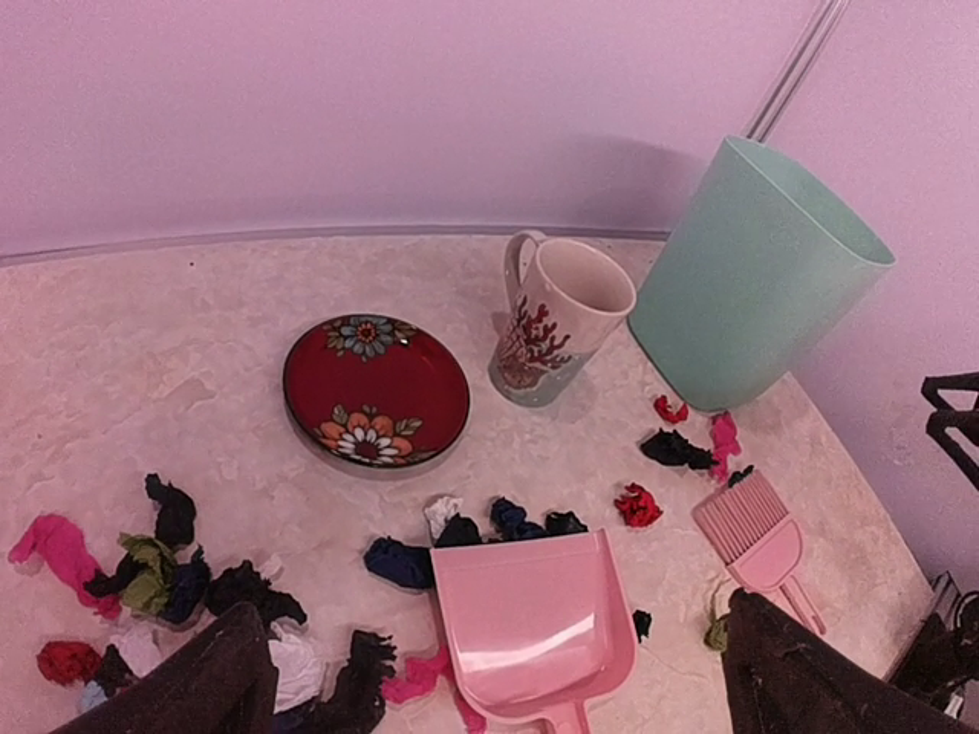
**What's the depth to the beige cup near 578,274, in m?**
0.478m

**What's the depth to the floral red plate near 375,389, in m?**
0.454m

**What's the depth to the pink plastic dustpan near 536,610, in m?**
0.357m

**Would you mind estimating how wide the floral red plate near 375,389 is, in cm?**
15.7cm

